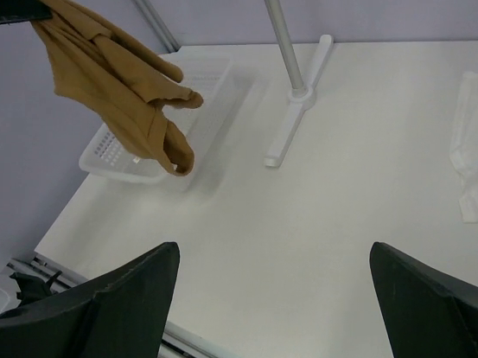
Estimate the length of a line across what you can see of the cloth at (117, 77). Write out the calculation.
Real size: about 11.9 cm
Edge pixels: (96, 111), (140, 44)
Size in the image = sqrt((140 - 96)^2 + (111 - 44)^2) = 80 px
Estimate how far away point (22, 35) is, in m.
0.715
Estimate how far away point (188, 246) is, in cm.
63.8
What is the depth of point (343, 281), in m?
0.509
